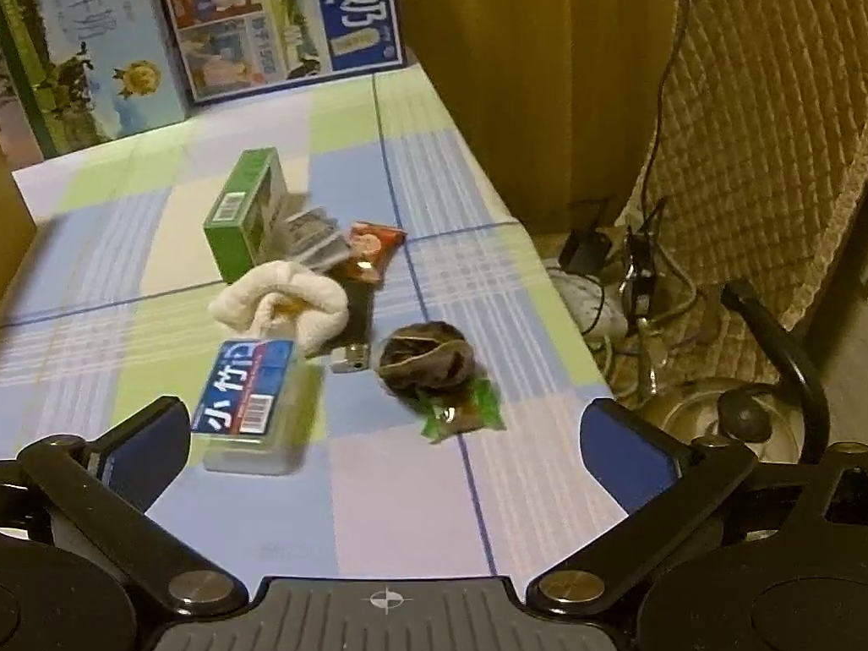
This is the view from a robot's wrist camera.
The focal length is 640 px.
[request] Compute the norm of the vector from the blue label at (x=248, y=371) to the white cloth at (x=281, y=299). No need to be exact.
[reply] 57 mm.
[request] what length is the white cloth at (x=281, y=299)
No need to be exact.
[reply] 81 mm.
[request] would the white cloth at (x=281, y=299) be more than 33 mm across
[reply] Yes.
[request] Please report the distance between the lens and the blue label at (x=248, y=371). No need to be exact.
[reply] 367 mm.
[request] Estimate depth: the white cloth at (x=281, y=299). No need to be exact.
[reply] 404 mm.
